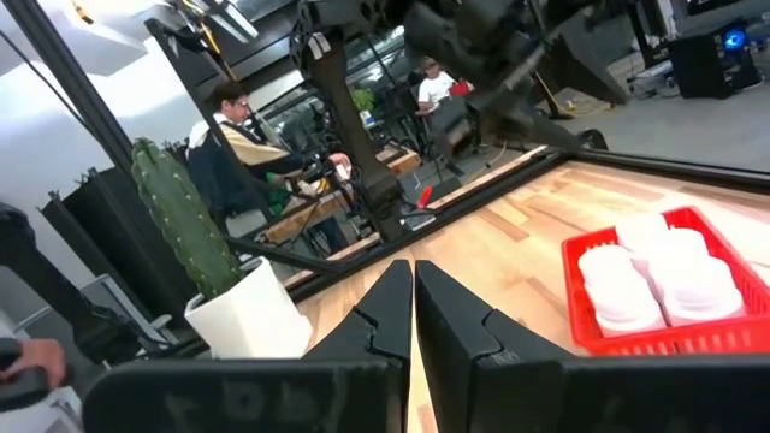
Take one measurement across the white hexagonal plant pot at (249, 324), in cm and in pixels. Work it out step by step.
Real size ≈ 12.7 cm
Opposite edges: (212, 350), (290, 298)
Size in pixels = √((290 − 212)² + (350 − 298)²) = 94 px
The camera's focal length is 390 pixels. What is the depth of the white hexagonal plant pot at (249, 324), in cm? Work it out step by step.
Depth = focal length × real size / size in pixels = 390 × 12.7 / 94 = 52.7 cm
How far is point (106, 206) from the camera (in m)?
3.203
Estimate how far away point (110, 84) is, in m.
3.283
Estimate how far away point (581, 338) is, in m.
0.268
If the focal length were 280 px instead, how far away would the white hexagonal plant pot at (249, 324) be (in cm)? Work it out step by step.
Depth = focal length × real size / size in pixels = 280 × 12.7 / 94 = 37.8 cm
